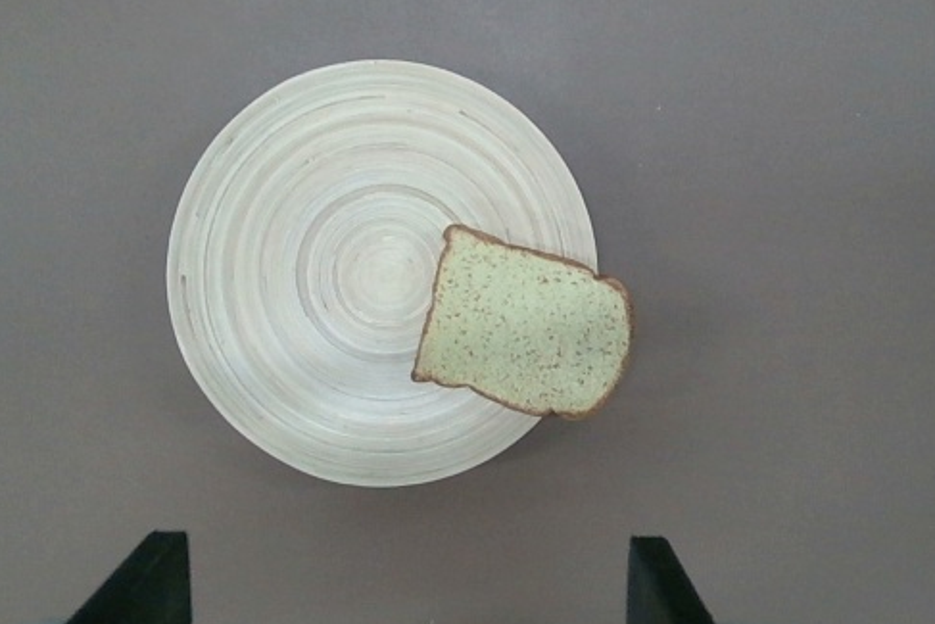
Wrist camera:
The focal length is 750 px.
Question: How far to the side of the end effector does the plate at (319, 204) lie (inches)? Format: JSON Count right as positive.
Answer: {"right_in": -3.6}

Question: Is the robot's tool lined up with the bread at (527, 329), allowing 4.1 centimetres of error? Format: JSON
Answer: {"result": false}

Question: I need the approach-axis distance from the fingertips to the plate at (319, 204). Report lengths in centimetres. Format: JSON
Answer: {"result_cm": 37.7}

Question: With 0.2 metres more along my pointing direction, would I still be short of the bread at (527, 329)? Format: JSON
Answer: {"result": true}

